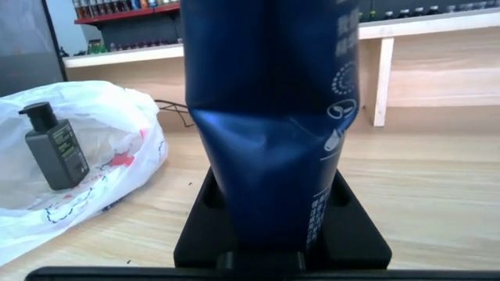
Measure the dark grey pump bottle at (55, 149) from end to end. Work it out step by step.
Real size ≈ 13.9 cm
Edges: (35, 104), (72, 186)
Size in the image = √((72 − 35)² + (186 − 104)²) = 90 px
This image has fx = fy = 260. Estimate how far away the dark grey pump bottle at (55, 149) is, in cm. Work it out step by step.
Depth = focal length × real size / size in the image = 260 × 13.9 / 90 = 40.2 cm
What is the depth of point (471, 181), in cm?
31.8
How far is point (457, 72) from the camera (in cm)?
49.2
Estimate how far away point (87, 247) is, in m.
0.298
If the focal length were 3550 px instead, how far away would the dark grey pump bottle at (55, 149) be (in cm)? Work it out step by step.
Depth = focal length × real size / size in the image = 3550 × 13.9 / 90 = 548.3 cm
